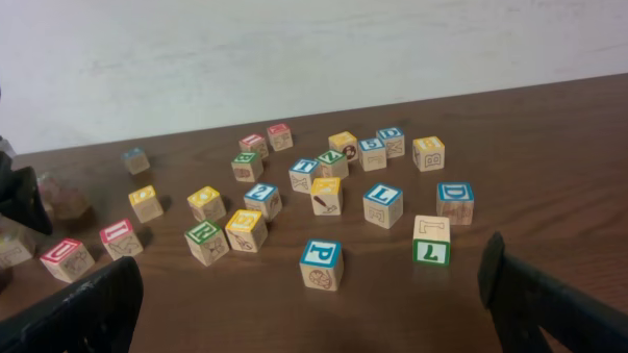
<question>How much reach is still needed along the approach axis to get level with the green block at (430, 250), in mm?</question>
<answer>162 mm</answer>
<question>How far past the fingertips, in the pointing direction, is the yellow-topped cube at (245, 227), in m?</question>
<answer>0.205 m</answer>
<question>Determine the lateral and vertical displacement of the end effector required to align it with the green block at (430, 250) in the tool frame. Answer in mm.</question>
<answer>right: 104 mm, down: 117 mm</answer>
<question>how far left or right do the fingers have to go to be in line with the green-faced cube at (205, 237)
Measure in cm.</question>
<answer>left: 10.1 cm</answer>
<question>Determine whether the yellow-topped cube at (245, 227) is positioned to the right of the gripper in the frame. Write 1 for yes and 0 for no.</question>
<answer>0</answer>
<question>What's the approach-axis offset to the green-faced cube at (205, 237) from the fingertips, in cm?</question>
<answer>19.7 cm</answer>
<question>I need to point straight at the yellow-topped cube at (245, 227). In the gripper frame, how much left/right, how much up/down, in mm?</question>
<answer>left: 63 mm, down: 124 mm</answer>
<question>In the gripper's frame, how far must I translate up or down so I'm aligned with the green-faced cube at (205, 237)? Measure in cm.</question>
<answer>down: 13.1 cm</answer>
